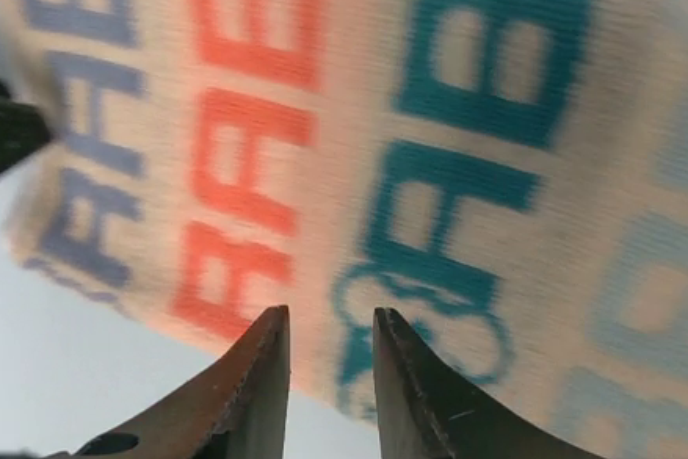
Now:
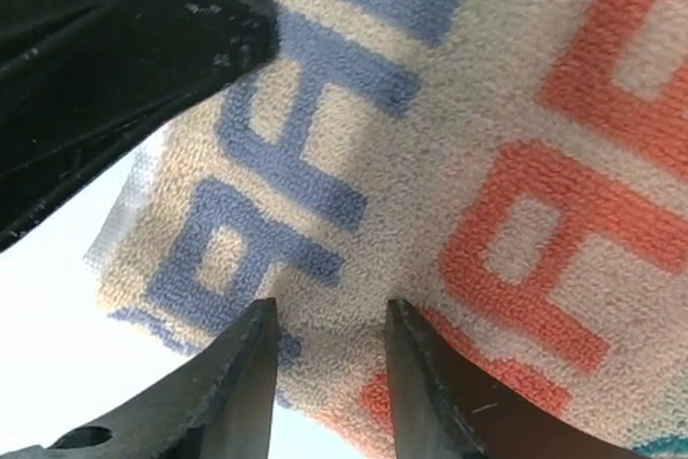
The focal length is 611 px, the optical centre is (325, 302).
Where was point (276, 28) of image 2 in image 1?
[63, 92]
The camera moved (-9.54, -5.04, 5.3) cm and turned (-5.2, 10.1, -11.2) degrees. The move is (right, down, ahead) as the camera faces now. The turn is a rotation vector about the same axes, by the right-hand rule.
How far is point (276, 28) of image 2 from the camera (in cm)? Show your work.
Match in image 1: (63, 92)
Lens distortion: small
Corrected for the turn = (63, 92) rotated by (5.2, -10.1, 11.2) degrees = (-30, -61)
Parallax in x = -30 − 276 = -306 px
Pixels from centre = -30 − 325 = -355 px
Depth = (focal length × move right − pixels from centre × move ahead) / parallax = (611 × (-9.54) − (-355) × 5.3) / (-306) = (-5828.94 − (-1881.5)) / (-306) = -3947.44 / (-306) = 12.9 cm
